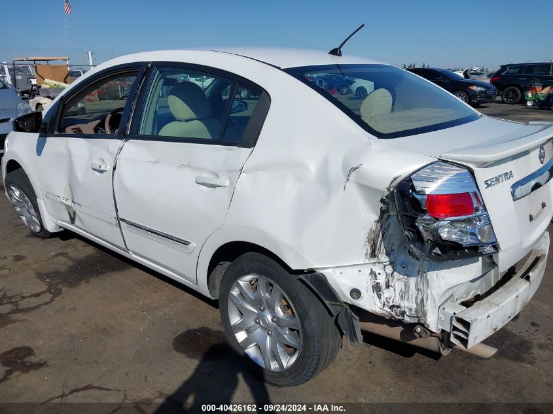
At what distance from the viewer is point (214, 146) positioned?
2.50 m

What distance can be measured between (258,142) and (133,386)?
58.9 inches

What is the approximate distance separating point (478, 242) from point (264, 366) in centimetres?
132

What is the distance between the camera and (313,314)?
7.18 feet

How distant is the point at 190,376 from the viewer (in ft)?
8.53

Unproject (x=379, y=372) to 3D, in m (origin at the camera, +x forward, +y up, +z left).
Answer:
(2.63, -0.95, -0.59)

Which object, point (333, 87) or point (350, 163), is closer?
point (350, 163)

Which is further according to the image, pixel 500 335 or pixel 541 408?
pixel 500 335

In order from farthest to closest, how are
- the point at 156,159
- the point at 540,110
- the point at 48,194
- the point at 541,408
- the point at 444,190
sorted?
1. the point at 540,110
2. the point at 48,194
3. the point at 156,159
4. the point at 541,408
5. the point at 444,190

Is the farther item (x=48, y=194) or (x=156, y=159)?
(x=48, y=194)

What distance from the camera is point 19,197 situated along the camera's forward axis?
4.48 m

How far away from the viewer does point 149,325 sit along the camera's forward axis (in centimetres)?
310

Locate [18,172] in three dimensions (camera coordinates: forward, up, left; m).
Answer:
(4.32, 0.32, 2.43)

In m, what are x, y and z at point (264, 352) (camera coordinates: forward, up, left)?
(2.52, -0.80, 0.07)

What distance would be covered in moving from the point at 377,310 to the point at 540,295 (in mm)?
2109

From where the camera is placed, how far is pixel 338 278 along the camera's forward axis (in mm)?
2045

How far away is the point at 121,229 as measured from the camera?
3160 mm

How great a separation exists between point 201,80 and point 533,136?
1.85 meters

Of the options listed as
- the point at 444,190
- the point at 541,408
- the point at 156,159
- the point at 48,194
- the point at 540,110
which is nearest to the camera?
the point at 444,190

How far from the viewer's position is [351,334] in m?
2.15

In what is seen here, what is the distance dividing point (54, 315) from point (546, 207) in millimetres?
3209

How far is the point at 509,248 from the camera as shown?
6.57 feet

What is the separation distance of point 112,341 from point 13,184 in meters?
2.37
